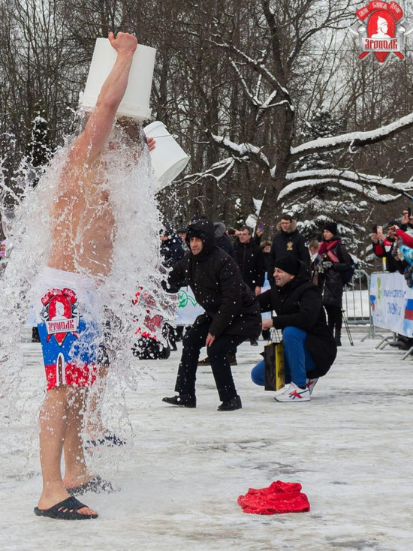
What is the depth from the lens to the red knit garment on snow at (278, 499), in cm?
425.8
